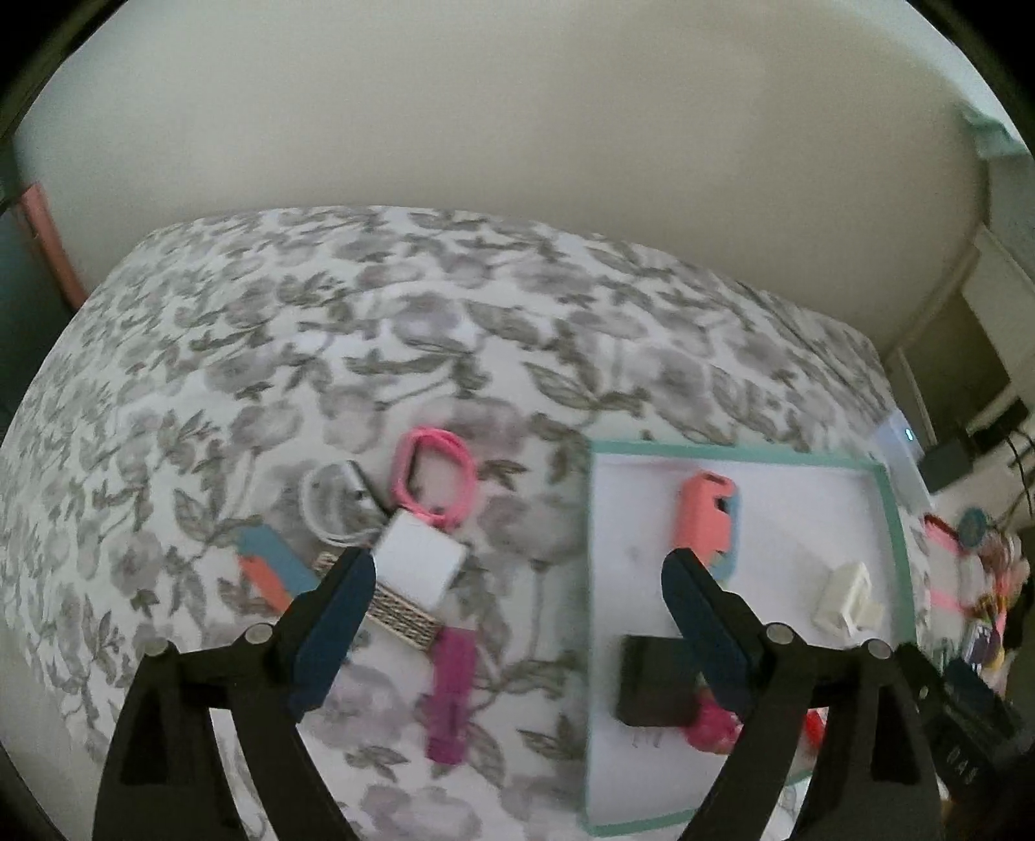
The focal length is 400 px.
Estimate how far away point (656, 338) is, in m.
0.32
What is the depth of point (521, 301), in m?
0.33
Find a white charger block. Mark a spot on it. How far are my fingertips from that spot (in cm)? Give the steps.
Where the fingertips would meet: pixel (515, 547), depth ≈ 13.1 cm
White charger block: pixel (418, 559), depth ≈ 19.6 cm
Ahead = object depth - fingertip depth = 19.6 - 13.1 = 6.5 cm
Right of the fingertips ≈ -5.0 cm
Down from the fingertips ≈ 2.5 cm
Total distance = sqrt(ahead^2 + right^2 + down^2) = sqrt(6.5^2 + (-5.0)^2 + 2.5^2) = 8.6 cm
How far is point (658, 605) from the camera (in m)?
0.21
